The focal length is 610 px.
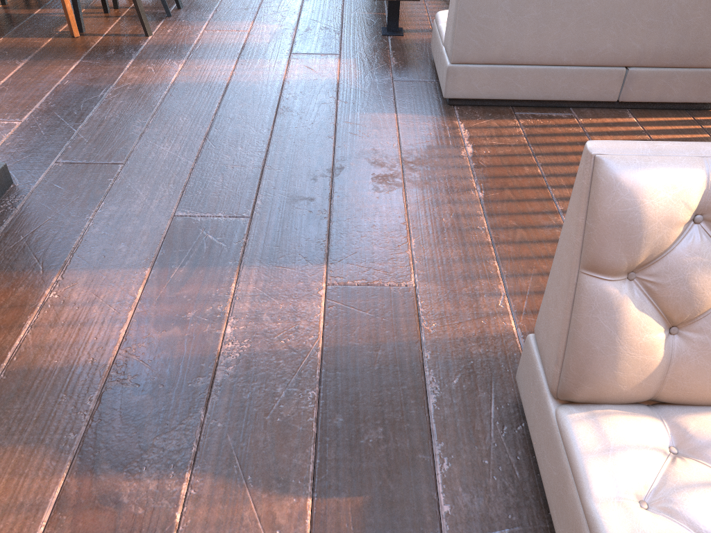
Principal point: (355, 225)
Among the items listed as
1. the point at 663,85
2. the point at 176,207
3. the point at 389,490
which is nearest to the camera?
the point at 389,490

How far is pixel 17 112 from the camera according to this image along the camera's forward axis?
127 inches

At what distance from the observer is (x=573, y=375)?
1.41 meters

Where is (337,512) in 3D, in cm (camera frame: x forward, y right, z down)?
(153, -5, 72)

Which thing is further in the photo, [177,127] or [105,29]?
[105,29]

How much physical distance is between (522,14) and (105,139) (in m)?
2.16

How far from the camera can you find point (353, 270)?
2.27 metres

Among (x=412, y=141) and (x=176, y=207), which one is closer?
(x=176, y=207)

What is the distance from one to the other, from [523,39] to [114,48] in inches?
101

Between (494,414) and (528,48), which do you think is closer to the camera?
(494,414)

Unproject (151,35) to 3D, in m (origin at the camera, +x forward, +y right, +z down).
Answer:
(4.18, -1.39, -1.29)

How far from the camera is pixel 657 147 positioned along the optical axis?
129 centimetres

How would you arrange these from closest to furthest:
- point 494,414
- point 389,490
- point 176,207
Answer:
point 389,490 → point 494,414 → point 176,207

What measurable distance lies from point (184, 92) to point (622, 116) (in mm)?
2421

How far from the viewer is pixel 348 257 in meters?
2.32

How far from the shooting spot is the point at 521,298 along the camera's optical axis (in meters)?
2.16

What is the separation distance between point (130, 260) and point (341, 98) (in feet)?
5.31

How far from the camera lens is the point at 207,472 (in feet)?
5.28

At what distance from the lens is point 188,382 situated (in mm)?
1842

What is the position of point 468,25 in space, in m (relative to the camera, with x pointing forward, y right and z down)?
(3.11, 0.57, -1.01)

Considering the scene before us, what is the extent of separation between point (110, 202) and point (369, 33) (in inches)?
94.1

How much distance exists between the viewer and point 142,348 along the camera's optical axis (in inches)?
76.6

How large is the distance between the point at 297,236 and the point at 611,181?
1.40m
